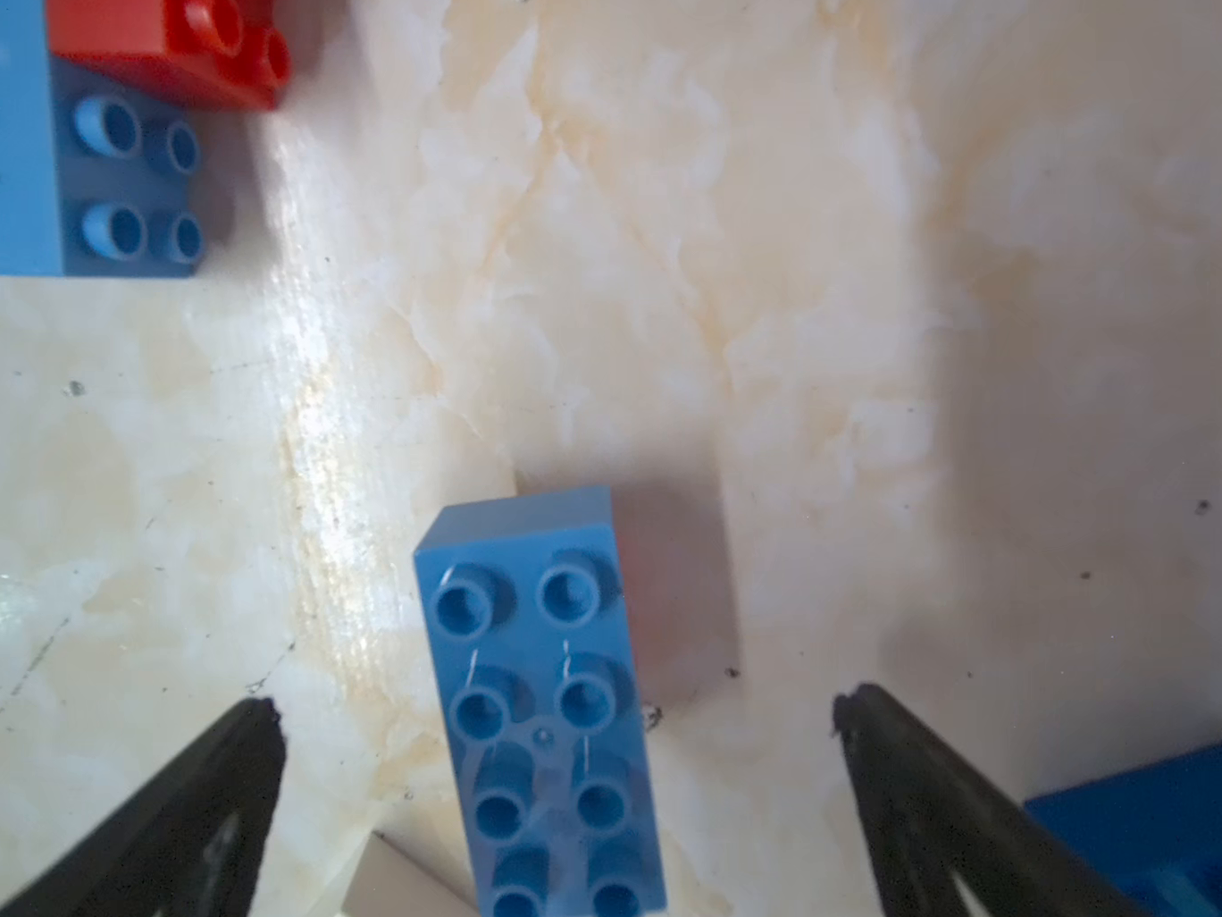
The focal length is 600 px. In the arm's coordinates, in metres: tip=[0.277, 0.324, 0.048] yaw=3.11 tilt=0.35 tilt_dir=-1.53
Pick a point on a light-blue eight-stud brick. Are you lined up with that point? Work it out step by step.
Light-blue eight-stud brick: pixel (535, 761)
Spot straight below the gripper: (565, 732)
Offset right in the picture ≈ -0.005 m
Offset up in the picture ≈ -0.005 m
Picture right, in the arm's axes = (cos(yaw), sin(yaw)) = (cos(3.11), sin(3.11)) = (-1.000, 0.032)
Picture up, in the arm's axes = (-sin(yaw), cos(yaw)) = (-0.032, -1.000)
Move = offset right × picture right + offset up × picture up = -0.005 × (-1.000, 0.032) + (-0.005) × (-0.032, -1.000) = (0.005, 0.005) m
New position = tip + move = (0.277, 0.324) + (0.005, 0.005) = (0.282, 0.329) m
Distance to move = √(0.005² + 0.005²) = 0.007 m
Lined up (within 0.02 m)? 0.007 < 0.02, so yes
